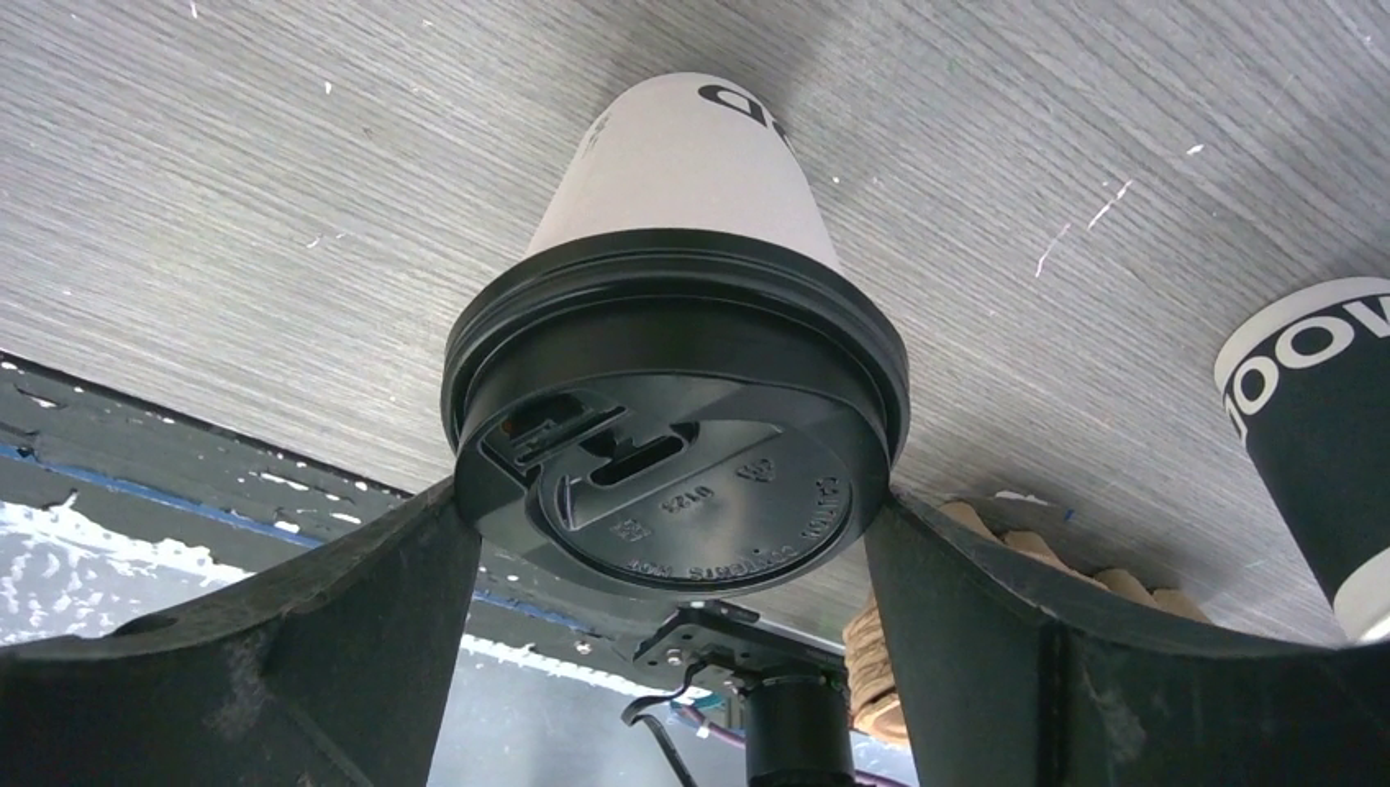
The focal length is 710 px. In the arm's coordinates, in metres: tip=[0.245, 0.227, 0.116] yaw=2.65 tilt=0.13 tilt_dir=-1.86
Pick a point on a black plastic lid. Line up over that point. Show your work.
Black plastic lid: at (677, 368)
Going straight down, the gripper lands at: (671, 488)
Error right in the picture: about 0.002 m
Error up in the picture: about 0.049 m
Picture right, in the arm's axes = (cos(yaw), sin(yaw)) = (cos(2.65), sin(2.65)) = (-0.882, 0.472)
Picture up, in the arm's axes = (-sin(yaw), cos(yaw)) = (-0.472, -0.882)
Move = error right * picture right + error up * picture up = 0.002 * (-0.882, 0.472) + 0.049 * (-0.472, -0.882) = (-0.025, -0.042) m
New position = tip + move = (0.245, 0.227) + (-0.025, -0.042) = (0.220, 0.185) m
Distance to move = sqrt((-0.025)^2 + (-0.042)^2) = 0.049 m
Lined up before the move (within 0.02 m)? 0.049 >= 0.02, so no
